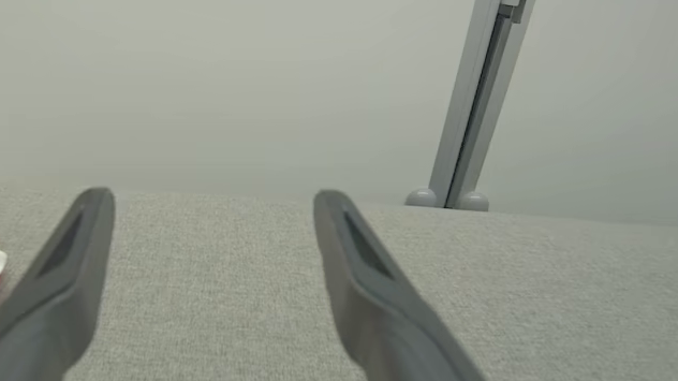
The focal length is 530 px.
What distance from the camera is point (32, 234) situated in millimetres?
323

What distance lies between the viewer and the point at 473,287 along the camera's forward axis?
0.343 m

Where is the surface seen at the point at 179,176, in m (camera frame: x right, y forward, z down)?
(-0.218, 0.694, -0.018)

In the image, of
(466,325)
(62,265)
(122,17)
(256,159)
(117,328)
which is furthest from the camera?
(256,159)

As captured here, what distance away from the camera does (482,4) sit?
0.650 meters

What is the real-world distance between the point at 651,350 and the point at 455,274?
105 millimetres

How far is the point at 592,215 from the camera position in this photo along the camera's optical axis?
80.4 cm

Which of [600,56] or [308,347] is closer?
[308,347]

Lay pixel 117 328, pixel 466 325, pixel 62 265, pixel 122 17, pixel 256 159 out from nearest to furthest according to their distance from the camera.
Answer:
1. pixel 62 265
2. pixel 117 328
3. pixel 466 325
4. pixel 122 17
5. pixel 256 159

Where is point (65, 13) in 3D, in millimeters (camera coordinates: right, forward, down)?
(-328, 576, -216)

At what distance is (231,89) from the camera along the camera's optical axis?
25.57 inches

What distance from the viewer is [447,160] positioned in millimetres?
739

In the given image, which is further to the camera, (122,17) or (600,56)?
(600,56)

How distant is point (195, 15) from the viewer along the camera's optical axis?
60.2 cm

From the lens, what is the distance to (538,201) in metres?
0.785

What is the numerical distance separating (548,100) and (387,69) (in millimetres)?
209

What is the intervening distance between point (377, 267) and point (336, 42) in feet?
1.923

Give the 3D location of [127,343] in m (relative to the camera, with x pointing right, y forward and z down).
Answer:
(-0.105, 0.249, 0.078)

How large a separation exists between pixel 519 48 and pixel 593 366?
47.4 cm

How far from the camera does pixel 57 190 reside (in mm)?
392

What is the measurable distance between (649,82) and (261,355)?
66.0 centimetres

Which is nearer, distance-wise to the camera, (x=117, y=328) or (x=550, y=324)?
(x=117, y=328)

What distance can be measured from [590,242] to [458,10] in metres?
0.332
